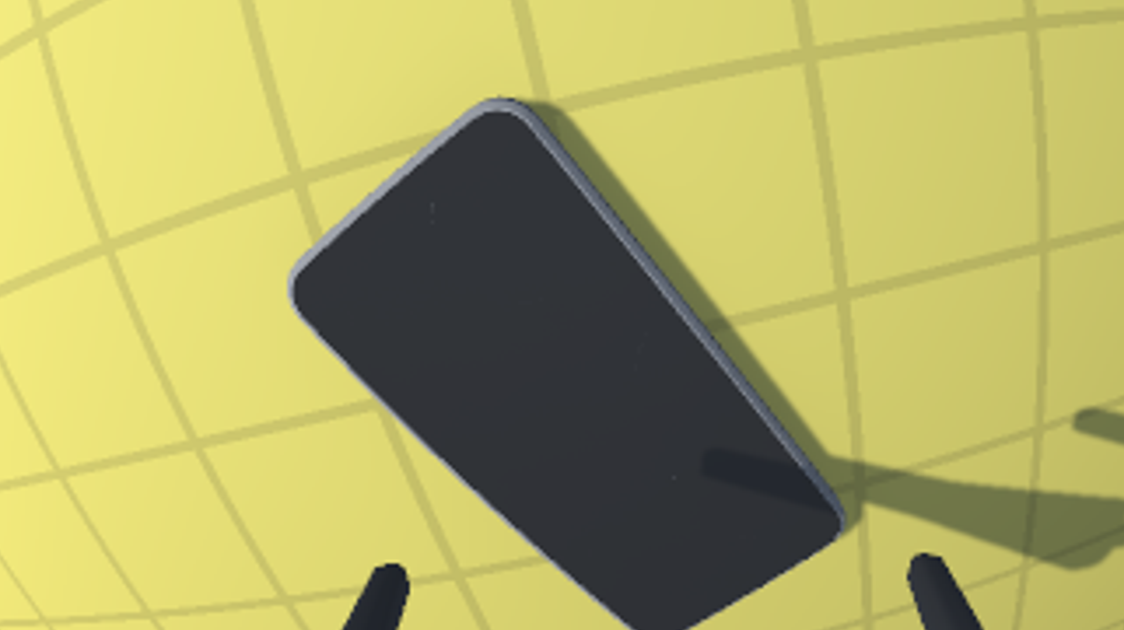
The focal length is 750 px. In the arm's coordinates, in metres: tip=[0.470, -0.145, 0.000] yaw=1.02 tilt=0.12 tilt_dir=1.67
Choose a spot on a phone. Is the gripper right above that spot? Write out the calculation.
Phone: pixel (562, 376)
Going straight down, the gripper lands at: (631, 401)
Error right in the picture ≈ -0.016 m
Error up in the picture ≈ 0.008 m
Picture right, in the arm's axes = (cos(yaw), sin(yaw)) = (cos(1.02), sin(1.02)) = (0.523, 0.852)
Picture up, in the arm's axes = (-sin(yaw), cos(yaw)) = (-0.852, 0.523)
Move = error right × picture right + error up × picture up = -0.016 × (0.523, 0.852) + 0.008 × (-0.852, 0.523) = (-0.015, -0.009) m
Target = tip + move = (0.470, -0.145) + (-0.015, -0.009) = (0.455, -0.154) m
Length of the move = √((-0.015)² + (-0.009)²) = 0.017 m
Lined up (within 0.02 m)? 0.017 < 0.02, so yes
